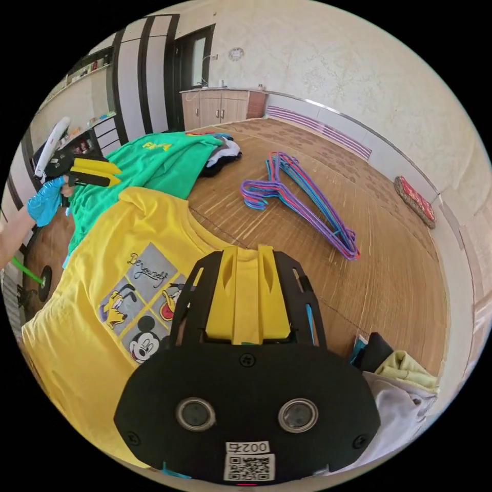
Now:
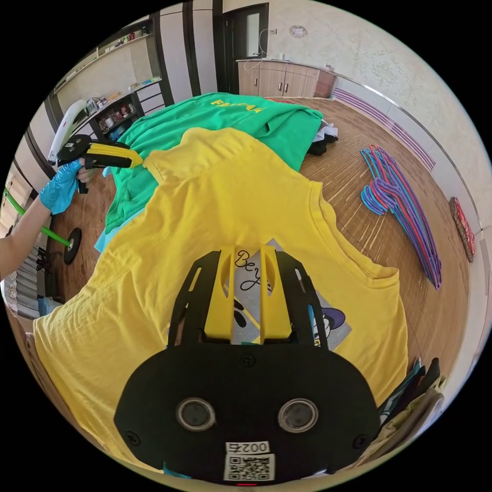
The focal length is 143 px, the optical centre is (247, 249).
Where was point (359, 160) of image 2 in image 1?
[259, 169]
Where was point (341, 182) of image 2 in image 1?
[227, 193]
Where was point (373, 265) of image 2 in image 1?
[243, 251]
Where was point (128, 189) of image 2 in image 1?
[81, 225]
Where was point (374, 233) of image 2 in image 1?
[253, 226]
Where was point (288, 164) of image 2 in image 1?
[179, 191]
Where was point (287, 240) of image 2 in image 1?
[162, 243]
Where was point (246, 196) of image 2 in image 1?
[141, 221]
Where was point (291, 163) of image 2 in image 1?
[180, 190]
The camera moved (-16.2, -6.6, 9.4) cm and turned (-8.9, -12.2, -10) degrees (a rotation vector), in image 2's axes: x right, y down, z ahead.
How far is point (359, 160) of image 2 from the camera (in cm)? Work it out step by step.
In image 1: (259, 169)
Lens distortion: too large to triangulate
Depth by eye ~ 32.8 cm
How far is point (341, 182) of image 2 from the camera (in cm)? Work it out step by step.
In image 1: (227, 193)
Lens distortion: too large to triangulate
Depth by eye ~ 27.1 cm
